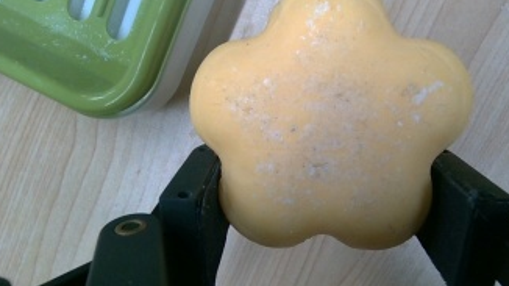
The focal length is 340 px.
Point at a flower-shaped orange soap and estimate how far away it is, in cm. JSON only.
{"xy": [331, 102], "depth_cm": 7.0}
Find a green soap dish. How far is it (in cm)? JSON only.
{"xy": [89, 35], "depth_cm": 11.8}
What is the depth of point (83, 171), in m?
0.152
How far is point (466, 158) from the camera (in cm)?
13.5
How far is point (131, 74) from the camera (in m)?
0.104
